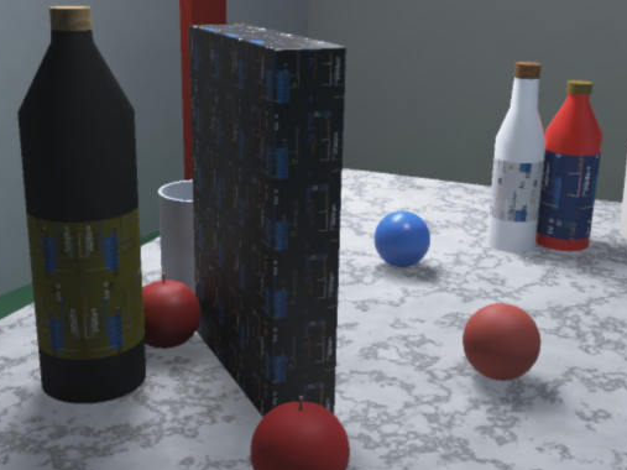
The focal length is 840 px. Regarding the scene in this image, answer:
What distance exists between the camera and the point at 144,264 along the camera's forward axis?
38.75 inches

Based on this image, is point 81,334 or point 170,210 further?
point 170,210

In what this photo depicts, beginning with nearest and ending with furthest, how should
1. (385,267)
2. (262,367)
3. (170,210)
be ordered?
(262,367) → (170,210) → (385,267)

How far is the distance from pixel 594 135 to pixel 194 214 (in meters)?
0.522

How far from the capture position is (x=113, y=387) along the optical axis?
686 mm

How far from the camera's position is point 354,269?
0.983 metres

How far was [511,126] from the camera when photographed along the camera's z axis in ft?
3.320

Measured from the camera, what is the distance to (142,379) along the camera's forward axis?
71.6cm

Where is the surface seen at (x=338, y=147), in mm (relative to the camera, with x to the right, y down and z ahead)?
(18, -63, 601)

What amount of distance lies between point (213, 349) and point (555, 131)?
522 millimetres

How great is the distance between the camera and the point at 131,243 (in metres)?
0.667

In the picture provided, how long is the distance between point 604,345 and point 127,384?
0.446 meters

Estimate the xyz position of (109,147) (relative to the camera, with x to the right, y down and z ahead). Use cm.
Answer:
(-15.4, -6.6, 62.6)

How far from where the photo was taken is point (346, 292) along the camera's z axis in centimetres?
91.5

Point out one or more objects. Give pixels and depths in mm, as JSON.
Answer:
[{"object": "bottle", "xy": [83, 219], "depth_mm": 633}, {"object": "ball", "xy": [501, 341], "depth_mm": 699}]

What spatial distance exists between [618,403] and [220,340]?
343 mm

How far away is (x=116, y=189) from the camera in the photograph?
2.102 feet
